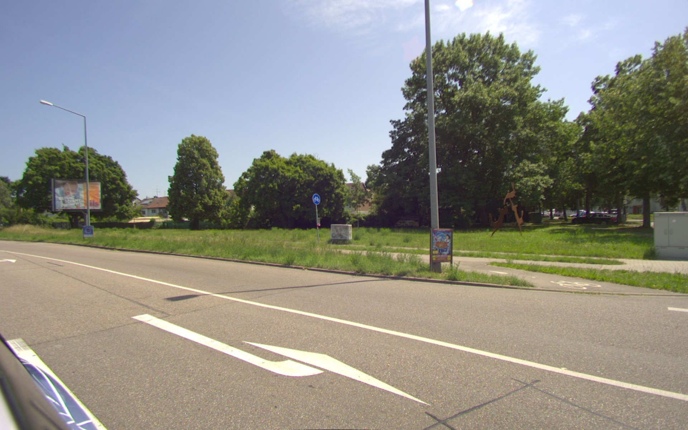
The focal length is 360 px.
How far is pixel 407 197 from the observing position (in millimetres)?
37958

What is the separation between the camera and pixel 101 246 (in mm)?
23170

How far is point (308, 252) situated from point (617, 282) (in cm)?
1005

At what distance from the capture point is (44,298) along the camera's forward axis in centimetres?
742

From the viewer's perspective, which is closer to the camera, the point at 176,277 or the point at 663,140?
the point at 176,277

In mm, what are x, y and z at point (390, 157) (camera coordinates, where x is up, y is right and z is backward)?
(6233, 5921, -41061)

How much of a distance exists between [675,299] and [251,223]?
5710 cm

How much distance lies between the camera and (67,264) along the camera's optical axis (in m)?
14.3

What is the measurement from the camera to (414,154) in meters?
41.0

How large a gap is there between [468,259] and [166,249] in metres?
14.4

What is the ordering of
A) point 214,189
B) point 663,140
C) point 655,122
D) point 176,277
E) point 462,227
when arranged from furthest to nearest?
point 214,189, point 462,227, point 655,122, point 663,140, point 176,277

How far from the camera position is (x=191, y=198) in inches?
2186

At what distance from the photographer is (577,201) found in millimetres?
45190

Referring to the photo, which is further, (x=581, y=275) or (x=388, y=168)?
(x=388, y=168)

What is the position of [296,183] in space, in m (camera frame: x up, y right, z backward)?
(3.71, -5.25, -44.84)

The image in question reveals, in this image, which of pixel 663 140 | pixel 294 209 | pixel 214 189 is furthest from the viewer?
pixel 214 189

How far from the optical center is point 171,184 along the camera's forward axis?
179 ft

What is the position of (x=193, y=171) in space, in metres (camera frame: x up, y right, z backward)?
(6.30, -22.38, -55.05)

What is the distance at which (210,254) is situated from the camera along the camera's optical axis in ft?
50.6

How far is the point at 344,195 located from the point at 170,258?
108 feet

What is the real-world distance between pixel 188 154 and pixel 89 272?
4763 centimetres

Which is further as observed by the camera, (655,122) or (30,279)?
(655,122)

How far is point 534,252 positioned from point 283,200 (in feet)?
108
